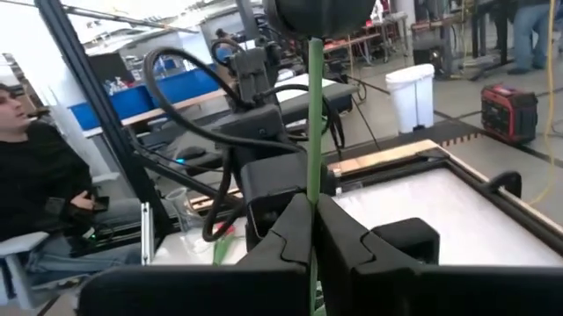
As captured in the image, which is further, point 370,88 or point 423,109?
point 370,88

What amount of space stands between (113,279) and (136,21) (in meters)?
4.488

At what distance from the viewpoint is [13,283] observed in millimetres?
1243

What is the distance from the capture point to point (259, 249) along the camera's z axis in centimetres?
6.4

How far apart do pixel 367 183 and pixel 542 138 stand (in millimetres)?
2353

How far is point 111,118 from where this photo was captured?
2.035ft

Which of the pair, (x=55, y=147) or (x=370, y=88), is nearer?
(x=55, y=147)

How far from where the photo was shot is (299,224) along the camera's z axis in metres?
0.077

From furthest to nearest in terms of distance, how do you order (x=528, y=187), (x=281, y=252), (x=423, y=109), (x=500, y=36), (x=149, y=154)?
(x=500, y=36) > (x=423, y=109) > (x=528, y=187) > (x=149, y=154) > (x=281, y=252)

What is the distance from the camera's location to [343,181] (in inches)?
28.23

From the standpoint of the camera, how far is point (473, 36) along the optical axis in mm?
4158

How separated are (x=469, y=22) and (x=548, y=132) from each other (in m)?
2.664

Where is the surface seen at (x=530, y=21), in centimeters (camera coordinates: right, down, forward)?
(264.3, -149.3, 304.1)

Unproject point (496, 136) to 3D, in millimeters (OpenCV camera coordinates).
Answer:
(1769, -194, 2364)

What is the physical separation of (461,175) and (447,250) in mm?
227

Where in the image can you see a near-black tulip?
(318, 13)

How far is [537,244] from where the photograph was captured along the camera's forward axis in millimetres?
416

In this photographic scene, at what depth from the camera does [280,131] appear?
0.779 feet
